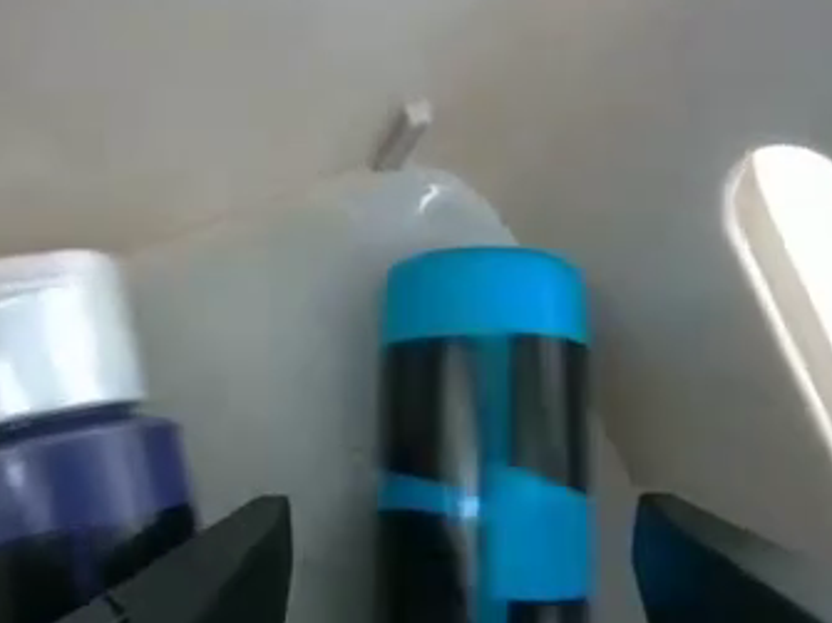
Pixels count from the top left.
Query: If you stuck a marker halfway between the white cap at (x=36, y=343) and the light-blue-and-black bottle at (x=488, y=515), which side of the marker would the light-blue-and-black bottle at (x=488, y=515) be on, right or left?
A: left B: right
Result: B
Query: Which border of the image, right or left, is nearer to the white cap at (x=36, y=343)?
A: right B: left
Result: B
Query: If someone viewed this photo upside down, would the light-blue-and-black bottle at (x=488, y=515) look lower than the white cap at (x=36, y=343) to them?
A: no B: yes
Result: A
